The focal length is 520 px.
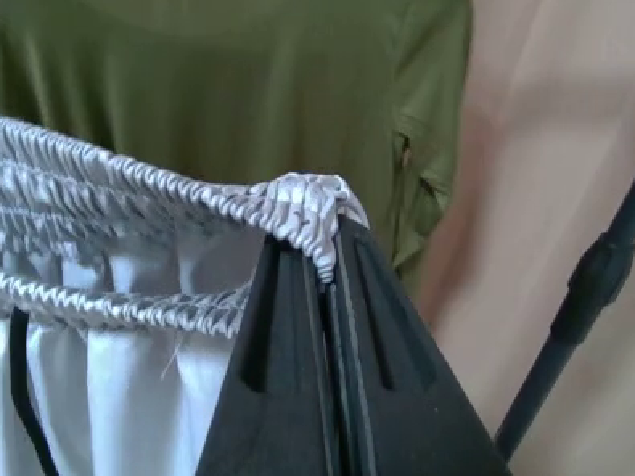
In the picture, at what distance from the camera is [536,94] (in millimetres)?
574

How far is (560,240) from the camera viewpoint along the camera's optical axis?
64.0cm

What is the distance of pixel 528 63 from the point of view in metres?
0.56

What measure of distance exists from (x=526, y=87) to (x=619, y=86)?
0.281 feet

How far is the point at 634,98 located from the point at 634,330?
0.975 feet

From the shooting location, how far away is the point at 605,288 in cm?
38.1

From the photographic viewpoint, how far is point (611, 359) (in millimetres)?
703

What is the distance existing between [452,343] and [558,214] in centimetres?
25.0

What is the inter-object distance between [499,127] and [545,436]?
1.603 ft

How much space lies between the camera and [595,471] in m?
0.80

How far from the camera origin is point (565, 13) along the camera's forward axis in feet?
1.74

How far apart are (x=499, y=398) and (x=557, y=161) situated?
1.228 ft

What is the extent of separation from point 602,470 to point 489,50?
64.4 centimetres

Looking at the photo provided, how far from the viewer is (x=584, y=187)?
601mm

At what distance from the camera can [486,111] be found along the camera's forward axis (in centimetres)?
60.0

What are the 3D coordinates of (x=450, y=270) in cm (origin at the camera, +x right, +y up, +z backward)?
(18.0, -4.5, -71.7)

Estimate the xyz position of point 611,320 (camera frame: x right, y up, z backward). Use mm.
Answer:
(370, -105, -675)

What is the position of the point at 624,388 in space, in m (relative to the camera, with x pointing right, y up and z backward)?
(0.412, -0.203, -0.717)
